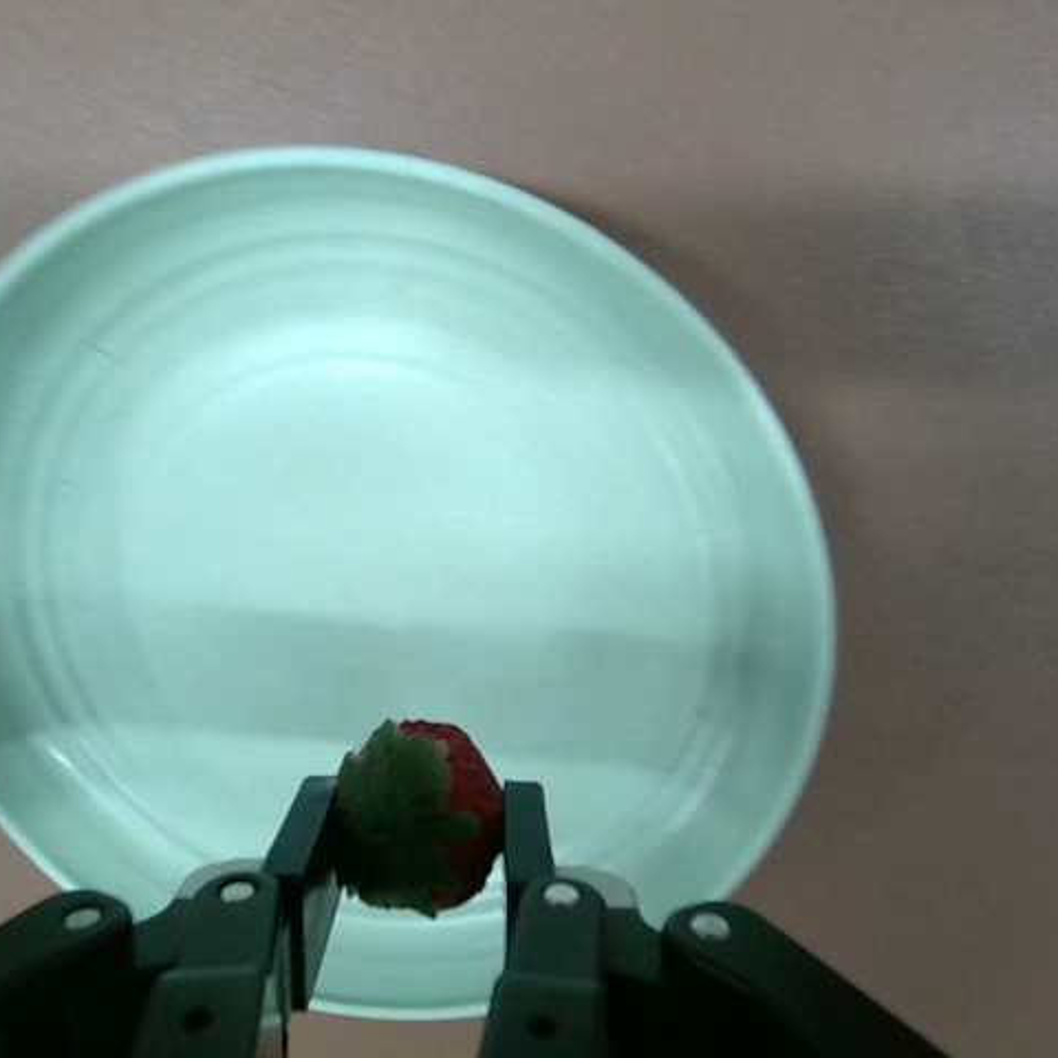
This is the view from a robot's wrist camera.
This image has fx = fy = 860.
Laying a cloth over one half of the frame, left or right, which half leaves the part of the round pale mint-green plate at (93, 552) covered?
left

Between the round pale mint-green plate at (93, 552) and the image centre, which has the smaller pixel x-coordinate, the object or the centre?
the object

